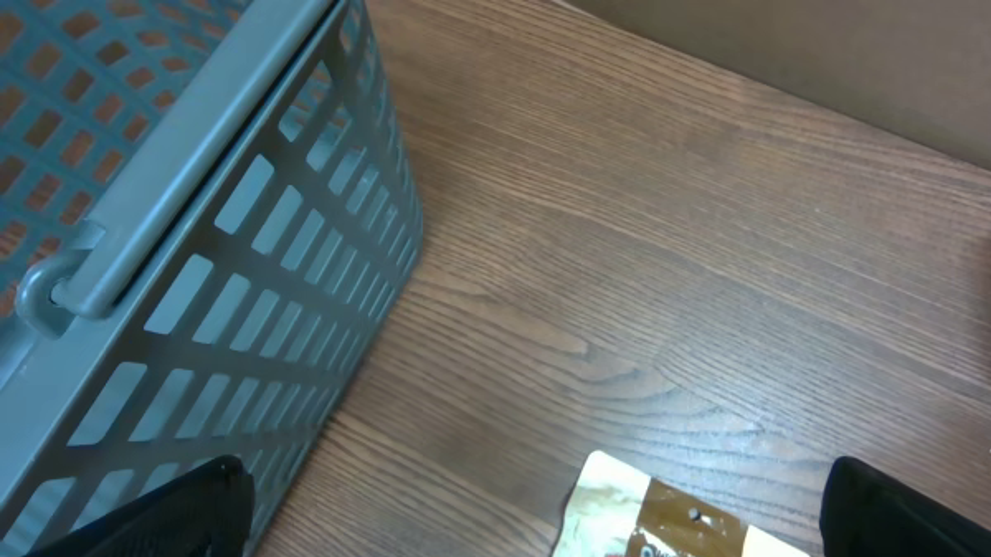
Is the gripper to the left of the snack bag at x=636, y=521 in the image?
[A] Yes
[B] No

A

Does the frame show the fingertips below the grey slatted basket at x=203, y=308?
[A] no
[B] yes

B

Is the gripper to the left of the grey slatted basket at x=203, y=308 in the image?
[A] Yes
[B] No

B

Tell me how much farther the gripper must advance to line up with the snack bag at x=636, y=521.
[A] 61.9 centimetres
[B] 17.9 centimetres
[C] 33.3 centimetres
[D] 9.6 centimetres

B

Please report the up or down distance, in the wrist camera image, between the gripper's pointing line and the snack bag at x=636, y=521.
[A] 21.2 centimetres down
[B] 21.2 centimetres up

A

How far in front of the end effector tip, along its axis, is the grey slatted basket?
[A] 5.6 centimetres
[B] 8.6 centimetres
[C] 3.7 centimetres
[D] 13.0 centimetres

B

